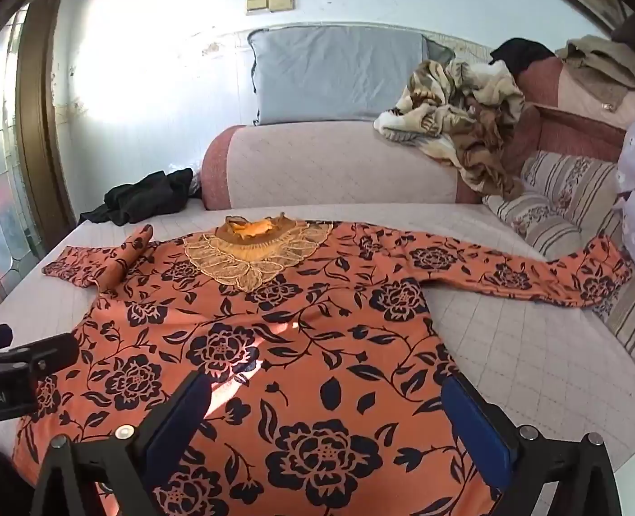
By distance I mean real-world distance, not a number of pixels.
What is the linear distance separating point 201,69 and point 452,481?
3.897 feet

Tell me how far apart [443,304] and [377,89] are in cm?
69.3

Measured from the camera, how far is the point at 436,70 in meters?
0.653

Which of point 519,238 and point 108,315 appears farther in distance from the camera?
point 519,238

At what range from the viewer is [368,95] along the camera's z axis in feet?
2.370

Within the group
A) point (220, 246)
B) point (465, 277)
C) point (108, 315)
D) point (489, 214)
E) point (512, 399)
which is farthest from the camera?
point (489, 214)

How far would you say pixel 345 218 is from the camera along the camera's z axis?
0.567 m

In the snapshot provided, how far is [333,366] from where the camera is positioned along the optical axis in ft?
0.774

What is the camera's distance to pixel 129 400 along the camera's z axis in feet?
0.632

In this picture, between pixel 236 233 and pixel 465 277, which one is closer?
pixel 465 277

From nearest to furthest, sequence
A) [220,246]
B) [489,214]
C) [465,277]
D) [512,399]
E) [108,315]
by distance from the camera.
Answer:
[512,399] < [108,315] < [465,277] < [220,246] < [489,214]

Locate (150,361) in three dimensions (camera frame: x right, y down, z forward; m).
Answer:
(-0.174, 0.101, 0.236)

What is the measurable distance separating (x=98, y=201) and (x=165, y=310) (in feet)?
3.830

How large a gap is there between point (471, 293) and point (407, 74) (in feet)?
2.360

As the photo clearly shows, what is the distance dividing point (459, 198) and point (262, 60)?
2.331 ft

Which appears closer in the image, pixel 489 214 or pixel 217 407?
pixel 217 407

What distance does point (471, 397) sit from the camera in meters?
0.077

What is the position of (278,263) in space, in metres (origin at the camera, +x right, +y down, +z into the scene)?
(-0.057, 0.007, 0.405)

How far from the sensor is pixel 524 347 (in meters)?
0.239

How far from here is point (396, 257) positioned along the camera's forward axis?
39.2 centimetres

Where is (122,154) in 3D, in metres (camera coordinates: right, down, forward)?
(-0.824, -0.466, 0.917)

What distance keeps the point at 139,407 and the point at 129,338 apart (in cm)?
10.0

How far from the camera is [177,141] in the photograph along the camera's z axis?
2.984 feet
